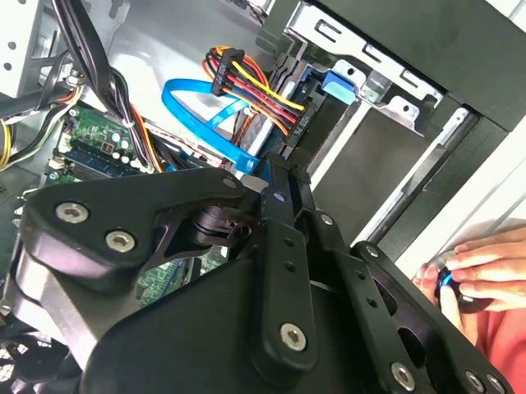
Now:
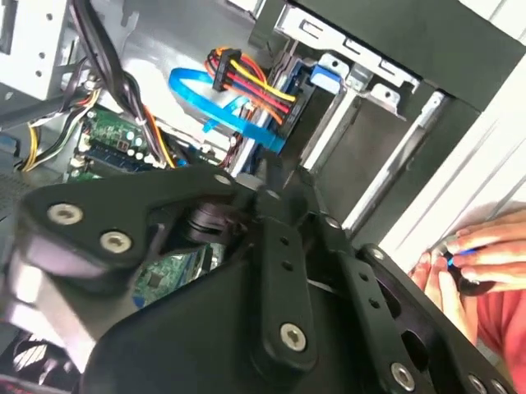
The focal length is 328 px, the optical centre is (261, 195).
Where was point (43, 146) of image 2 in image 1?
[18, 145]
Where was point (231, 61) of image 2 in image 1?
[233, 62]
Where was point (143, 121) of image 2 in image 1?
[130, 124]
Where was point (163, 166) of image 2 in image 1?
[150, 171]
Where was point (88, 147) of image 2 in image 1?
[69, 148]
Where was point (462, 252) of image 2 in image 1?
[461, 268]
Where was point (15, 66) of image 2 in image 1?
out of view
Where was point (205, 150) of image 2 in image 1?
[196, 156]
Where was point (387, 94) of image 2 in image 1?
[405, 108]
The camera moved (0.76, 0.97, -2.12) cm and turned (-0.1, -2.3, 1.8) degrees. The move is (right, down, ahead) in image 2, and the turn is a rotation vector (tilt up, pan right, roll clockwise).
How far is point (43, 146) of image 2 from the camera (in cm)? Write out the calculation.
Match in image 1: (18, 145)
Lens distortion: small
Without the rotation = (18, 145) rotated by (0.1, 2.3, -1.8) degrees = (36, 153)
Disparity in x = 36 − 43 = -7 px, too small to triangulate
Estimated depth ≈ 34.7 cm
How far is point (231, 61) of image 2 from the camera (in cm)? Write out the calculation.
Match in image 1: (233, 62)
Lens distortion: small
Without the rotation = (233, 62) rotated by (0.1, 2.3, -1.8) degrees = (242, 62)
Disparity in x = 242 − 231 = 11 px
Pixels from centre = 242 − 261 = -19 px
Depth = (focal length × move right − pixels from centre × move ahead) / disparity = (328 × 0.76 − (-19) × (-2.12)) / 11 = (249.28 − 40.28) / 11 = 209 / 11 = 19.0 cm
